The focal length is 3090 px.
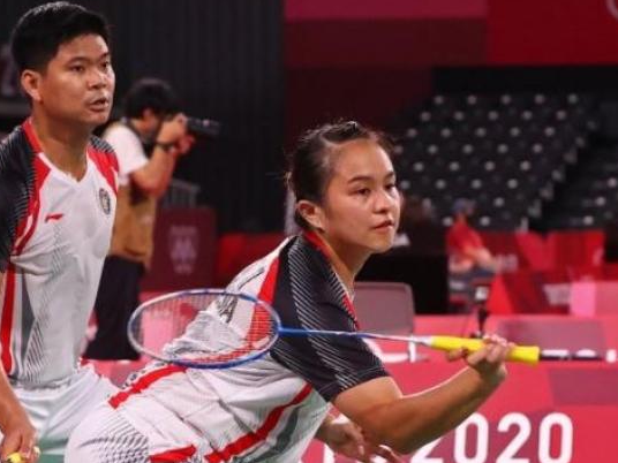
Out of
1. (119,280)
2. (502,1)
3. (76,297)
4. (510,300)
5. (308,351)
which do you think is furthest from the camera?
(502,1)

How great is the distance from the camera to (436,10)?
120 feet

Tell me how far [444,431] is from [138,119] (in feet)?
28.3

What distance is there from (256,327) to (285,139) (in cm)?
3205

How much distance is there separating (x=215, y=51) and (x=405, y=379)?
28500mm

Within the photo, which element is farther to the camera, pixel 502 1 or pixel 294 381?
pixel 502 1

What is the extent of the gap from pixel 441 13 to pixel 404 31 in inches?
31.0

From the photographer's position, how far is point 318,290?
17.8 feet

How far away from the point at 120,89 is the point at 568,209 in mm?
5685

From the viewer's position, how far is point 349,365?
5.35 m

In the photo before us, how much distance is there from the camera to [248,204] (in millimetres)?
36623

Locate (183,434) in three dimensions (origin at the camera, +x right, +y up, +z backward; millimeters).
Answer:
(-227, -369, -5597)

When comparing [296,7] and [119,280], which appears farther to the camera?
[296,7]

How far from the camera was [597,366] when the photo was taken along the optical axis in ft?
26.6

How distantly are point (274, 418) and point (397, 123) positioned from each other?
1309 inches

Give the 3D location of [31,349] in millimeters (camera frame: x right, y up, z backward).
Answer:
(-608, -259, -6785)

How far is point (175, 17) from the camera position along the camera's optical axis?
121 feet

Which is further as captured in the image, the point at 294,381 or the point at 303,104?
the point at 303,104

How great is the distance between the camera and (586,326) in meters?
12.0

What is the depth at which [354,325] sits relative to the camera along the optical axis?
545 centimetres

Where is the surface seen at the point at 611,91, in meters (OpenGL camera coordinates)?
(3.81, 1.76, -38.90)

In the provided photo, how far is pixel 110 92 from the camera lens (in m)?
6.60

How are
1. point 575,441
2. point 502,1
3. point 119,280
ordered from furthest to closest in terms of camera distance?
point 502,1
point 119,280
point 575,441
